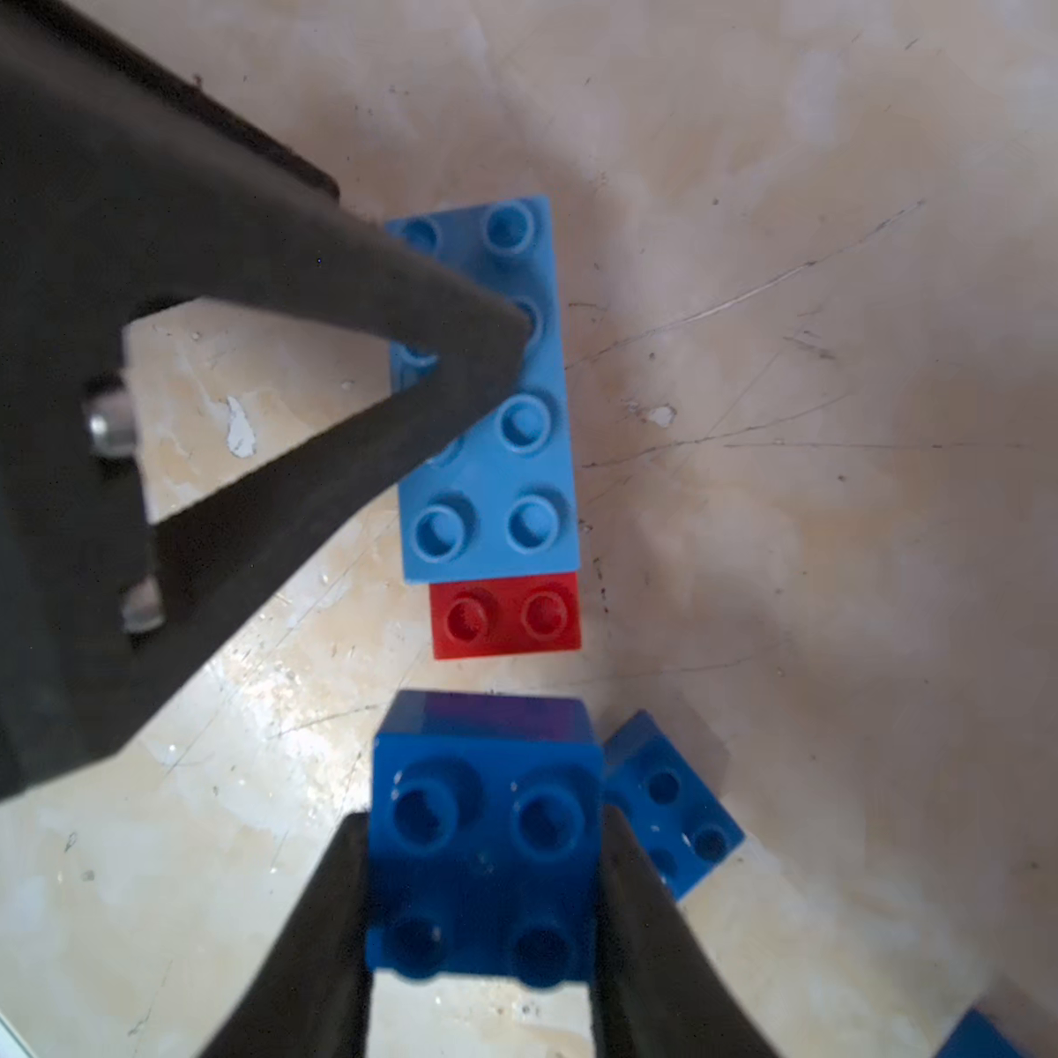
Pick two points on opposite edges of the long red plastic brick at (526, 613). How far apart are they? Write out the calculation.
Real span: about 3.1 cm
Edges: (432, 621), (578, 610)
Span in pixels = sqrt((578 - 432)^2 + (621 - 610)^2) = 146 px
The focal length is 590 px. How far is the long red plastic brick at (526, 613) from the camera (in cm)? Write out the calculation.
Depth = focal length * real span / span in pixels = 590 * 3.1 / 146 = 12.5 cm
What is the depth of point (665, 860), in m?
0.142
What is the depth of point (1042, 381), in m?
0.159
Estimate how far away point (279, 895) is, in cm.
16.5
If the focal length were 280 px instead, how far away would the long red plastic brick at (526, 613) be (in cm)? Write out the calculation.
Depth = focal length * real span / span in pixels = 280 * 3.1 / 146 = 5.9 cm
